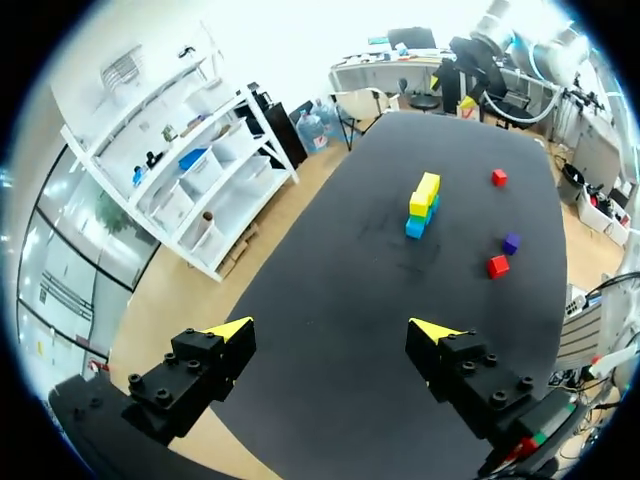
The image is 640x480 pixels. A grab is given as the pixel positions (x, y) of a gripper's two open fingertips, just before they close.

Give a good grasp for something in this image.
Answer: [[409, 197], [441, 204]]

